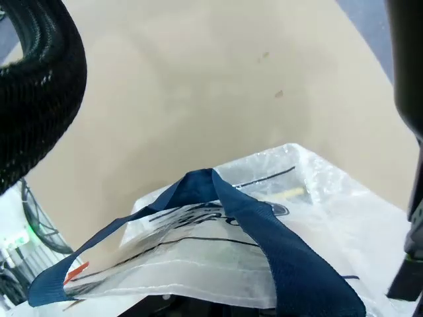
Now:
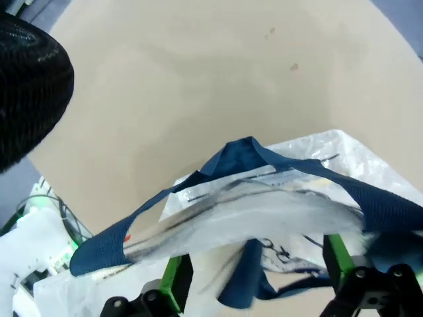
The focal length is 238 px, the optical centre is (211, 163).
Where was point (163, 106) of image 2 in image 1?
[170, 102]
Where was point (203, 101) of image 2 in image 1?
[211, 102]
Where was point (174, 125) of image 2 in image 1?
[179, 122]
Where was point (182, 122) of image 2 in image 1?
[188, 120]
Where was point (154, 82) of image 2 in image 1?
[164, 77]
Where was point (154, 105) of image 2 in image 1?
[162, 100]
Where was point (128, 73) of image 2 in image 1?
[139, 64]
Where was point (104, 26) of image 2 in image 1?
[120, 14]
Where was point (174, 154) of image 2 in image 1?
[176, 152]
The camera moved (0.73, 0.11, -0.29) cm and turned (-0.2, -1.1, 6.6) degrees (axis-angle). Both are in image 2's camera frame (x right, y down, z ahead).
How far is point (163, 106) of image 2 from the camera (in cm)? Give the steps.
Match in image 1: (170, 102)
Lens distortion: small
Corrected for the turn = (170, 102) rotated by (0.2, 1.1, -6.6) degrees = (168, 106)
Disparity in x = 168 - 163 = 5 px, too small to triangulate
Depth by eye ≈ 31.3 cm
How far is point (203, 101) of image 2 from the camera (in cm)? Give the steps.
Match in image 1: (211, 102)
Lens distortion: small
Corrected for the turn = (211, 102) rotated by (0.2, 1.1, -6.6) degrees = (208, 101)
Disparity in x = 208 - 203 = 5 px, too small to triangulate
Depth by eye ≈ 31.4 cm
